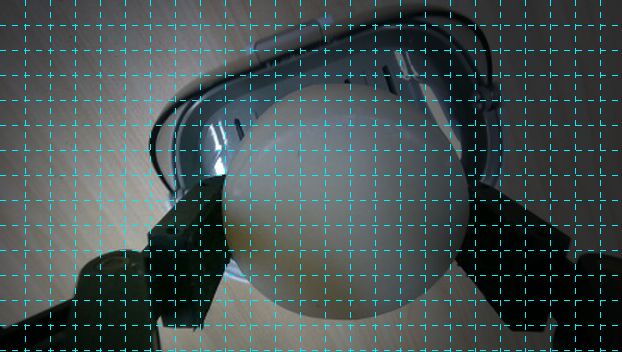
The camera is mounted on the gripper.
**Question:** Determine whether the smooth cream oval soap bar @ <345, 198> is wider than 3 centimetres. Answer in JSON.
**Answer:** {"value": true}

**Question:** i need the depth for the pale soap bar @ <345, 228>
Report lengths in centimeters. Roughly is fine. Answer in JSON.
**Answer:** {"value_cm": 7}

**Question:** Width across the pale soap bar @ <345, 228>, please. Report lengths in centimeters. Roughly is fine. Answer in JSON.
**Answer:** {"value_cm": 6}

